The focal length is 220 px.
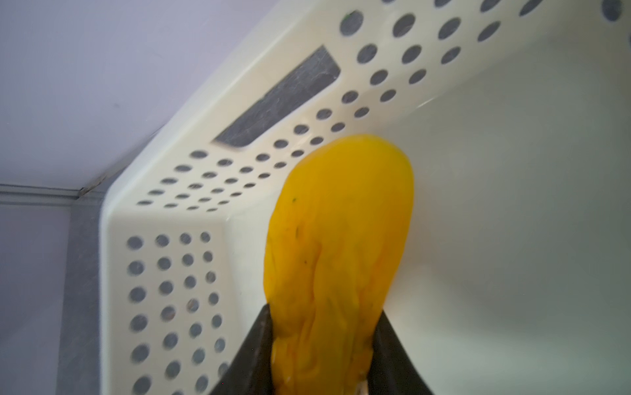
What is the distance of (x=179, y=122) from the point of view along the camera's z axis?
102 millimetres

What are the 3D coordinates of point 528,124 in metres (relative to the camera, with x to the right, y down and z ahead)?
(0.090, -0.026, 0.093)

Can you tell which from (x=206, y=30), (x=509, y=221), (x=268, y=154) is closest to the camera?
(x=509, y=221)

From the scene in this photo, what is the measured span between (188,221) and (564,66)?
23.4cm

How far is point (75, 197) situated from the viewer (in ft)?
1.603

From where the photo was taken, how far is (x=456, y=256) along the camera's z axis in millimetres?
102

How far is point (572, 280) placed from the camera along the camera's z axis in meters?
0.083

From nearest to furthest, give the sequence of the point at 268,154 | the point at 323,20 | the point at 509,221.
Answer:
the point at 323,20 < the point at 509,221 < the point at 268,154

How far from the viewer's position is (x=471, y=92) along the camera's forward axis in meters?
0.106

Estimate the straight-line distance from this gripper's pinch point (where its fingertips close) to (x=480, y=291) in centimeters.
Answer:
7.2

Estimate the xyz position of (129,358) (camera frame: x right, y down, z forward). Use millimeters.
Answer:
(-113, 94, 134)

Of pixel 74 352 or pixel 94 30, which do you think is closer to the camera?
pixel 94 30

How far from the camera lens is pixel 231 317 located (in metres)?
0.176

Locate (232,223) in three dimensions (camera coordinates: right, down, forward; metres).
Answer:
(-0.073, 0.025, 0.191)

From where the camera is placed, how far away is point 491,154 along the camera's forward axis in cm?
9.8

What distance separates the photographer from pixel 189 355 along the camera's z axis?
15.4 centimetres

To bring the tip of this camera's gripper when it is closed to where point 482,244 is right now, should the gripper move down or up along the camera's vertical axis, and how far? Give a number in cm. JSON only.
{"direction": "up", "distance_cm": 2.9}

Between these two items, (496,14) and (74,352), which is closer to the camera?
(496,14)

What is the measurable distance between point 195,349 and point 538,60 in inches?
9.76

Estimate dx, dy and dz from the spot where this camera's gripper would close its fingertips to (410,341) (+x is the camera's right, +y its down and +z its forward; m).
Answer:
(0.046, 0.018, 0.015)

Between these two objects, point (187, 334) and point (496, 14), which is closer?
point (496, 14)

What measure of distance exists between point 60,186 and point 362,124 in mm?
644

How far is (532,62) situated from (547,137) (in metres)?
0.032

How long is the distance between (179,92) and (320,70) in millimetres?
226

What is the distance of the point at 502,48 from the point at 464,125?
0.103ft

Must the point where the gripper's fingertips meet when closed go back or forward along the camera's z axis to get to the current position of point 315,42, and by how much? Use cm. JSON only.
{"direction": "back", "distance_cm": 1.8}

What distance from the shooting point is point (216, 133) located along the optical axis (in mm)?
106
